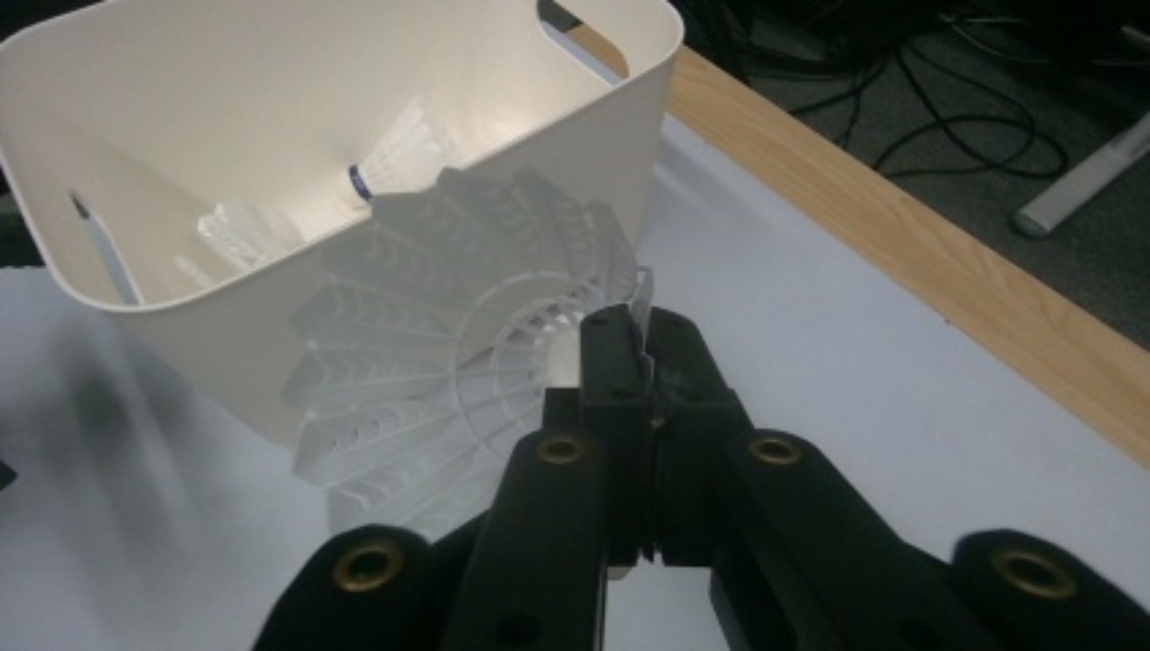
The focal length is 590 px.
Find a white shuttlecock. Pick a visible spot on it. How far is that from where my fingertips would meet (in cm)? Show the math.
Where the fingertips would meet: pixel (620, 359), depth ≈ 11.2 cm
White shuttlecock: pixel (408, 155), depth ≈ 40.4 cm
Forward = object depth − fingertip depth = 40.4 − 11.2 = 29.2 cm
Right of the fingertips ≈ -12.2 cm
Down from the fingertips ≈ -12.2 cm
Straight-line distance = √(forward² + right² + down²) = √(29.2² + (-12.2)² + (-12.2)²) = 33.9 cm
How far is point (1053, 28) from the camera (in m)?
1.45
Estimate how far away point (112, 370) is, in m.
0.33
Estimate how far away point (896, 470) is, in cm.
30.3
